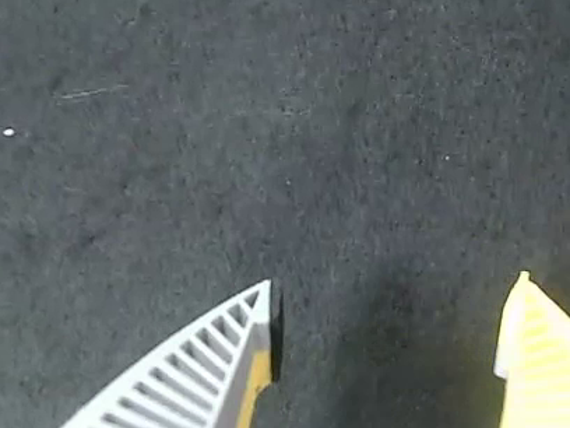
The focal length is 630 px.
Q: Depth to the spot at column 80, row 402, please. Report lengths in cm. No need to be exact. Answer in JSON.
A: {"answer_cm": 16}
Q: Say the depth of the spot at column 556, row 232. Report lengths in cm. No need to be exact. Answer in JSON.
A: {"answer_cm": 15}
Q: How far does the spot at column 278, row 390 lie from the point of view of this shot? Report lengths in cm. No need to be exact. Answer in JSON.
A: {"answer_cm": 15}
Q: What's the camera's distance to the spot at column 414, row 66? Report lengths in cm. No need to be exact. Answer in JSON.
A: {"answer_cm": 16}
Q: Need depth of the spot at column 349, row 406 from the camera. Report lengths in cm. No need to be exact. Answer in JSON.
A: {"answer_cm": 15}
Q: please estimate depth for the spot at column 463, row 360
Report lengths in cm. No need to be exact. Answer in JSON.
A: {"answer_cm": 14}
